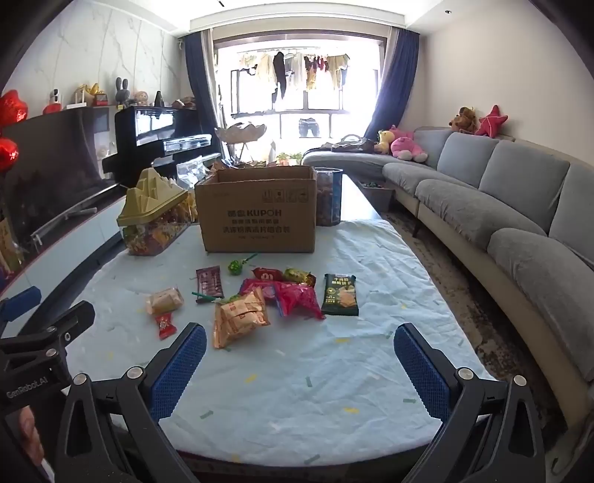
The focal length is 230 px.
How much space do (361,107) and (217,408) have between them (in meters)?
4.23

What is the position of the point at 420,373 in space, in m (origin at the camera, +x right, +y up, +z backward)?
(0.050, -0.049, -0.076)

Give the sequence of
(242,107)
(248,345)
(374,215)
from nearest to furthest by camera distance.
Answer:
(248,345), (374,215), (242,107)

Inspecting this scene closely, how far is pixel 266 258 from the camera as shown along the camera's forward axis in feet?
1.46

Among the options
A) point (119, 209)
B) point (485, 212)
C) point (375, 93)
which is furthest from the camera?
point (375, 93)

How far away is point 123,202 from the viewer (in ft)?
4.00

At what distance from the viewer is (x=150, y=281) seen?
36.7 cm

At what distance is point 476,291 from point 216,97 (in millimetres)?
3253

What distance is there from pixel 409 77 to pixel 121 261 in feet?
10.93

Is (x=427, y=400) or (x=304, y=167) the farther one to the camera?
(x=304, y=167)

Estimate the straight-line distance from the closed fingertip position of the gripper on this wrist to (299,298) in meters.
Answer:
0.17

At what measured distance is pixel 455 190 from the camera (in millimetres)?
945

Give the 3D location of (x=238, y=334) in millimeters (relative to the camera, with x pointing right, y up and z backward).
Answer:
(-74, -94, -256)

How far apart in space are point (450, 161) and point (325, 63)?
247.6 centimetres

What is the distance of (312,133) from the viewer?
152.05 inches

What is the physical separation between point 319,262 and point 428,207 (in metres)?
1.03

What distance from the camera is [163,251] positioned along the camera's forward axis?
469mm

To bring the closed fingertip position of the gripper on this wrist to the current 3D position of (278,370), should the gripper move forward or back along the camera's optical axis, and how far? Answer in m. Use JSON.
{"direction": "forward", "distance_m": 0.102}

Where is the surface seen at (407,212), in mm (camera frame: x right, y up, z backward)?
(925, 378, -1807)

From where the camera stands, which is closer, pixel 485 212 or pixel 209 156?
pixel 485 212

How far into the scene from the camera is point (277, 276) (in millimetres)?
360

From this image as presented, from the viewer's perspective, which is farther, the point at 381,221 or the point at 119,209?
the point at 119,209

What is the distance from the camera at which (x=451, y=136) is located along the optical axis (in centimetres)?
160.0

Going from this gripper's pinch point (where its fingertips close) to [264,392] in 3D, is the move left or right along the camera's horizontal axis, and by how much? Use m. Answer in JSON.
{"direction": "left", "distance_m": 0.038}

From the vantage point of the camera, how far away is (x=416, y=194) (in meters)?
1.27

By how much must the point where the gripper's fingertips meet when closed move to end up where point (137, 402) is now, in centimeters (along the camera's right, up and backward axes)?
(-5.0, -0.8, 8.4)

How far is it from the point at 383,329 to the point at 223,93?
178.81 inches
